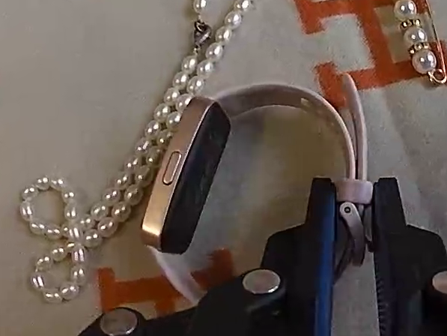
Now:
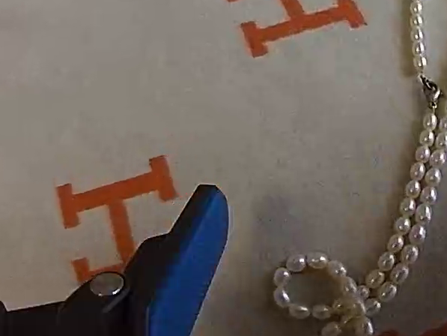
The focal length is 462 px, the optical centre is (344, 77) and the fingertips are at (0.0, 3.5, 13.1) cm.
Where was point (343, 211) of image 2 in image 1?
[96, 142]
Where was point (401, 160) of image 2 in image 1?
[153, 99]
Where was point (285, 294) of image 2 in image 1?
[29, 210]
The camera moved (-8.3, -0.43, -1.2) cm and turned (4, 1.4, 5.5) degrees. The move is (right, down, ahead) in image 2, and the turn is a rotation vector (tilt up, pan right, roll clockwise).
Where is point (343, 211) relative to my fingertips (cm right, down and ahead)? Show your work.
In image 1: (96, 142)
Lens distortion: too large to triangulate
Depth ≈ 14.2 cm
Right of the camera = (x − centre x) × depth ÷ focal length = (343 − 344) × 14.2 ÷ 462 = 0.0 cm
Down from the camera = (y − centre y) × depth ÷ focal length = (211 − 77) × 14.2 ÷ 462 = 4.1 cm
Offset = (right, down, depth) − fingertips = (0.0, 4.1, 14.2) − (0.0, 3.5, 13.1) = (0.0, 0.6, 1.1) cm
Is that point where the fingertips would close? maybe
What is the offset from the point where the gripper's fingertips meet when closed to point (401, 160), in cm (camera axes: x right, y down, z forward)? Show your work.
In image 1: (153, 99)
Lens distortion: significant, but it mostly cancels in the depth
Corrected for the turn = (153, 99) rotated by (-4, -1.4, -5.5) degrees = (143, 151)
Parallax in x = 143 − 401 = -258 px
Pixels from centre = 143 − 344 = -201 px
Depth = (focal length × move right − pixels from centre × move ahead) ÷ parallax = (462 × (-8.3) − (-201) × (-1.2)) ÷ (-258) = (-3834.6 − 241.2) ÷ (-258) = -4075.8 ÷ (-258) = 15.8 cm
Right of the camera = (x − centre x) × depth ÷ focal length = (401 − 344) × 15.8 ÷ 462 = 1.9 cm
Down from the camera = (y − centre y) × depth ÷ focal length = (160 − 77) × 15.8 ÷ 462 = 2.8 cm
Offset = (right, down, depth) − fingertips = (1.9, 2.8, 15.8) − (0.0, 3.5, 13.1) = (1.9, -0.7, 2.7) cm
Is that point where the fingertips would close? no
